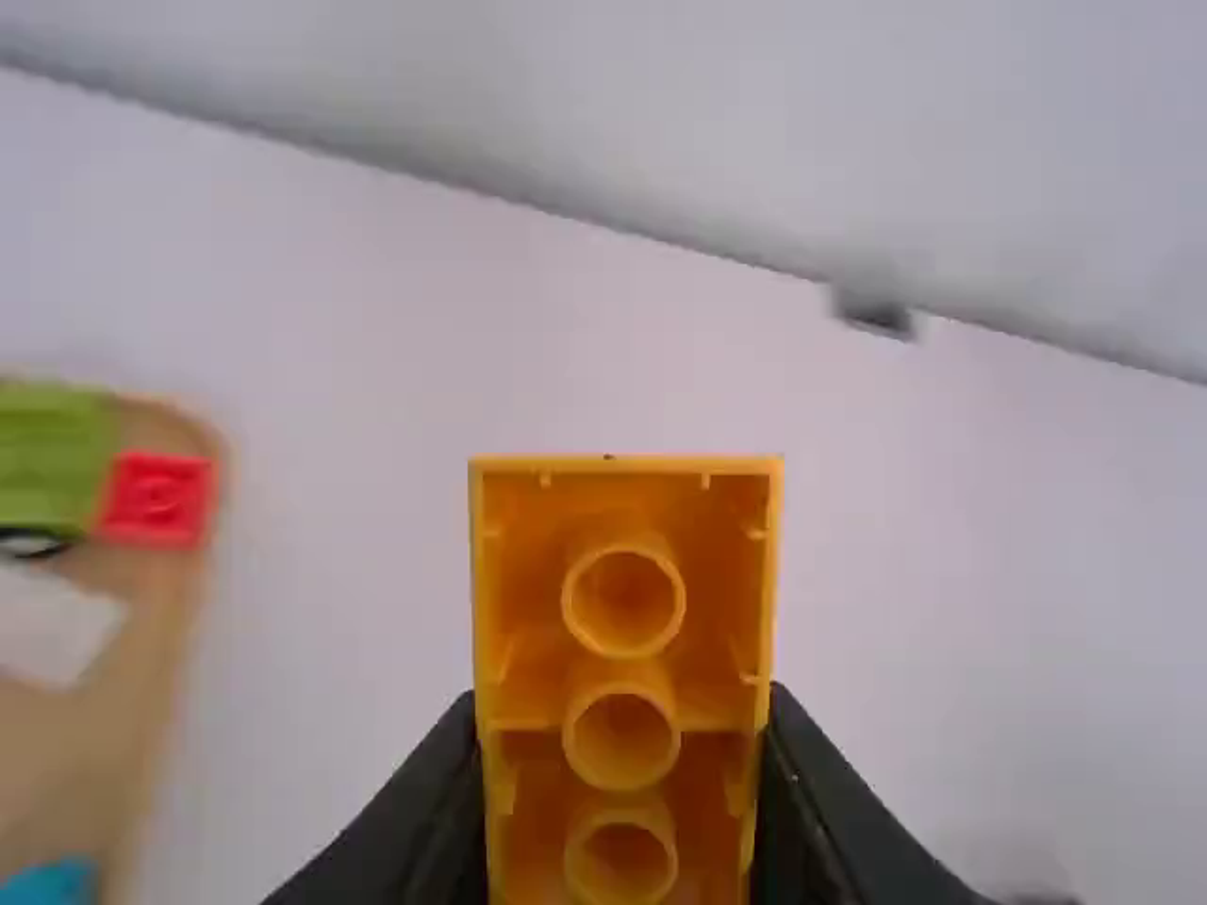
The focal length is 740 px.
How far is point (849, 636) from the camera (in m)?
0.39
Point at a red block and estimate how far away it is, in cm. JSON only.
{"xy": [157, 504], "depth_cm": 27.6}
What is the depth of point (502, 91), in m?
0.39
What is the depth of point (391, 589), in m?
0.32
